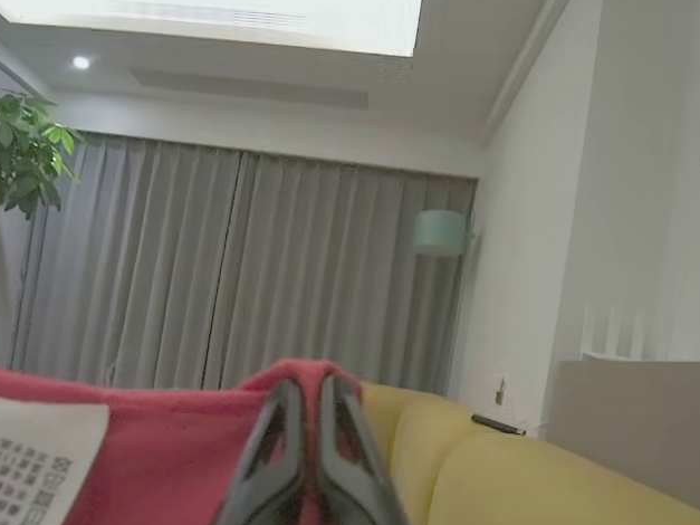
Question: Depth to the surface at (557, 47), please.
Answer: 2.26 m.

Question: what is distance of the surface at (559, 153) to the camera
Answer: 1.96 m.

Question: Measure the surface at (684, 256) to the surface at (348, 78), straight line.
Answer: 2.25 m.

